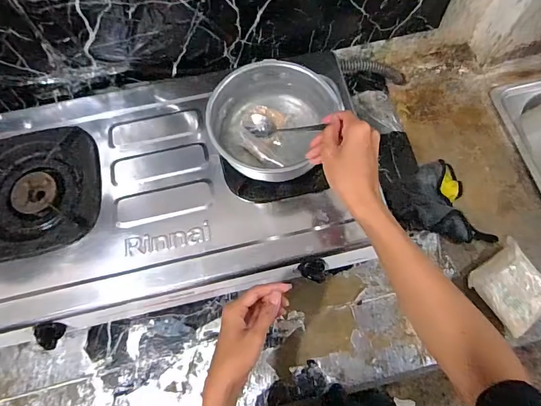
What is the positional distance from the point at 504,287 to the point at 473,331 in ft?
0.962

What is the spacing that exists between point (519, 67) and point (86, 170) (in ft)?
2.970

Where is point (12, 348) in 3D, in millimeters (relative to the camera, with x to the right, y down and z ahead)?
(-437, 245, 677)

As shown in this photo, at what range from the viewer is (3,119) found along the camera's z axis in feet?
2.349

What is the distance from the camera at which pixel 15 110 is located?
0.712 meters

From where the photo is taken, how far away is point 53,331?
61.3cm

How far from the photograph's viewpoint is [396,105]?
0.776 metres

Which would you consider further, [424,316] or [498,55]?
[498,55]

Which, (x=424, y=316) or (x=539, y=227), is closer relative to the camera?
(x=424, y=316)

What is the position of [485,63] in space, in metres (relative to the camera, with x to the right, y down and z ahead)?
(0.458, -0.297, 0.745)

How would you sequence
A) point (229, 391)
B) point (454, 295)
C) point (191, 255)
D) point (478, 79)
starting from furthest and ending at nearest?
point (478, 79)
point (191, 255)
point (229, 391)
point (454, 295)

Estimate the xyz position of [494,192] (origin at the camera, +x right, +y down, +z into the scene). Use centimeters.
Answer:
(44.3, -2.2, 70.0)

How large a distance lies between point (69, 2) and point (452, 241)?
724 mm

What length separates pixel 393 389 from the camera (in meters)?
0.596

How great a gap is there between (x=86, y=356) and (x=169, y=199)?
296 millimetres

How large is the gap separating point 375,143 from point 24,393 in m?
0.684

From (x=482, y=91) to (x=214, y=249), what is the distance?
2.119ft

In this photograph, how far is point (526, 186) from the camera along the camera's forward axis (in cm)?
68.4

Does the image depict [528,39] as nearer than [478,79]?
Yes

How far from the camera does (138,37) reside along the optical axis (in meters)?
0.611

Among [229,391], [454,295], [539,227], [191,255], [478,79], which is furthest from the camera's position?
[478,79]

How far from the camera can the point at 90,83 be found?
0.689 metres

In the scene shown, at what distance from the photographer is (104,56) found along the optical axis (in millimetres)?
637
